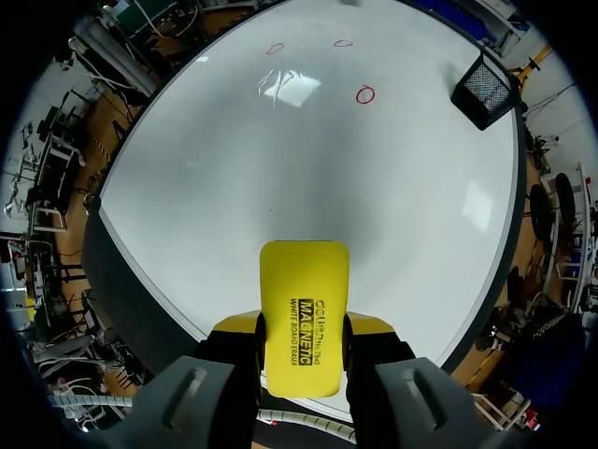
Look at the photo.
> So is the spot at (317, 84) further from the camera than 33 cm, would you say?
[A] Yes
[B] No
[B]
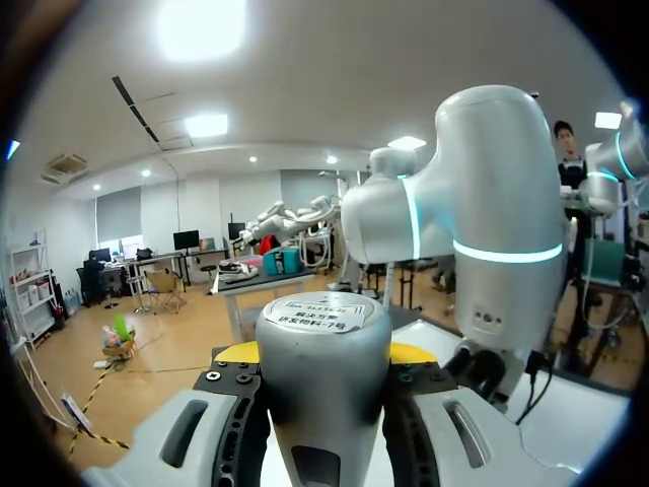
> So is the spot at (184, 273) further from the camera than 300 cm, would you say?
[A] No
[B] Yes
[B]
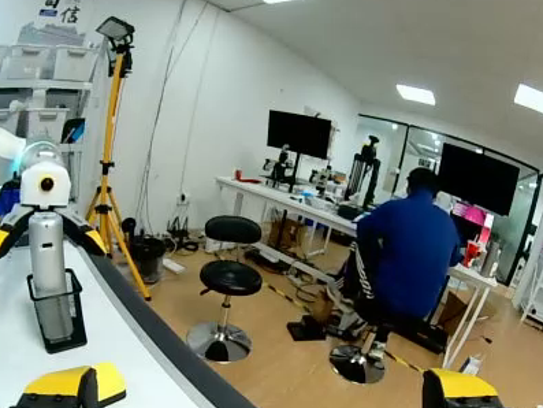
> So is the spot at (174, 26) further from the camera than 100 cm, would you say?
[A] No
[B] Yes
[B]
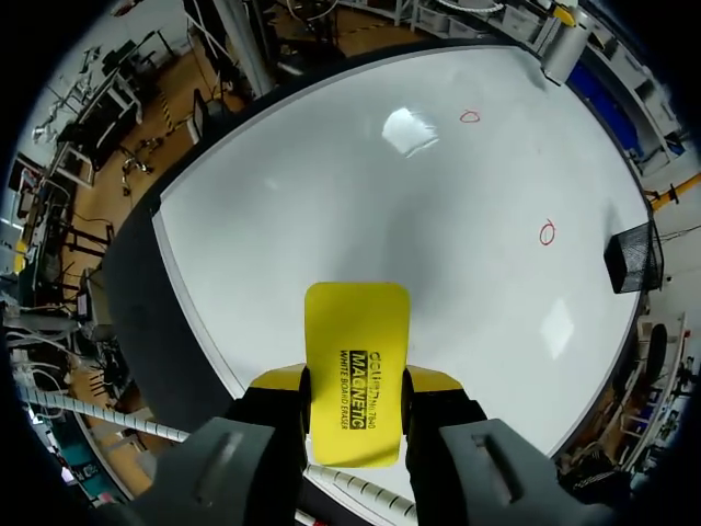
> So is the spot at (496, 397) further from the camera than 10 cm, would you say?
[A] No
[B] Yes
[B]
